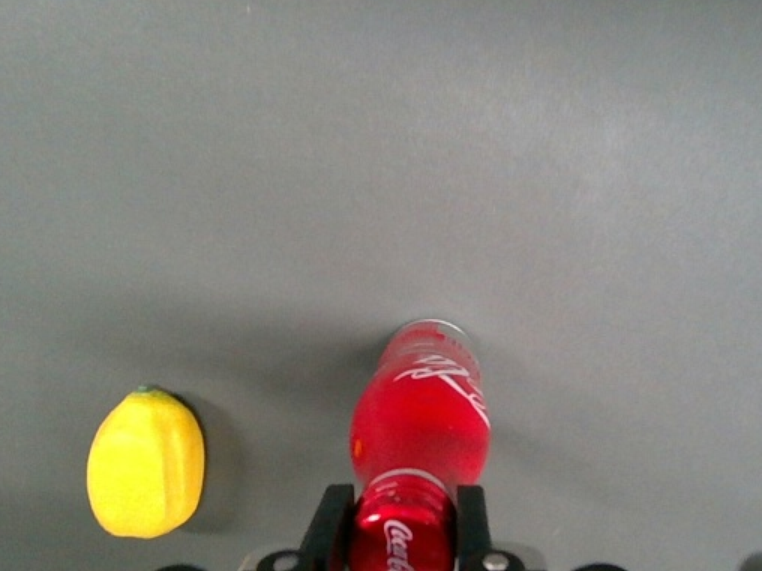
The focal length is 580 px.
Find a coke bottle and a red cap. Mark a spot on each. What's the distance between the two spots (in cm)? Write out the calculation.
Coke bottle: at (420, 420), depth ~ 17.5 cm
Red cap: at (404, 528), depth ~ 12.7 cm
Offset across the image ~ 1.6 cm
Depth offset = 17.5 - 12.7 = 4.8 cm
Total distance = sqrt(offset across the image**2 + depth offset**2) = sqrt(1.6**2 + 4.8**2) = 5.1 cm
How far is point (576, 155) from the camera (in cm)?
29.3
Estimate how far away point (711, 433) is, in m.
0.319
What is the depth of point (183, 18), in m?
0.281
